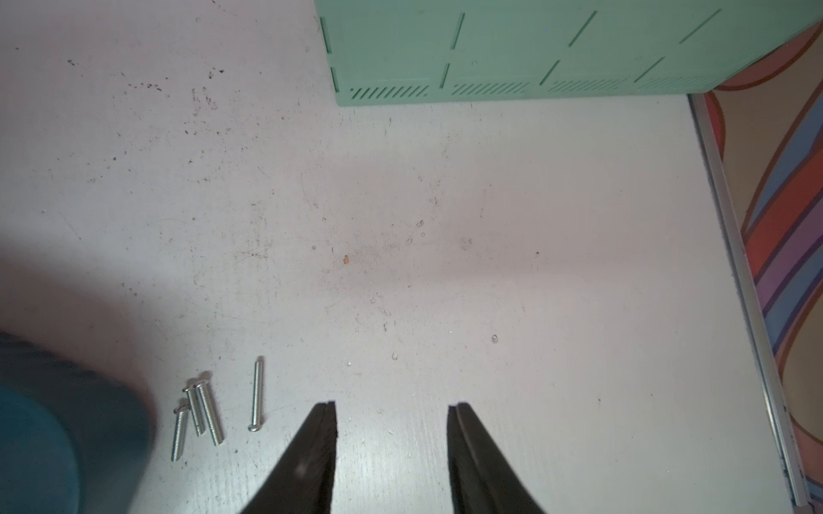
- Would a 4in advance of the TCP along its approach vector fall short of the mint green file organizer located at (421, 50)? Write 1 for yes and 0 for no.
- 1
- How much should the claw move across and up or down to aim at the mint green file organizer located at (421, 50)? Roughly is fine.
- 1in to the right, then 5in up
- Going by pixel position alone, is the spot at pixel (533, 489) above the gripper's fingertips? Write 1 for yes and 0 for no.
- 0
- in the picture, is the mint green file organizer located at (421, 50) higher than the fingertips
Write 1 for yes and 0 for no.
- 1
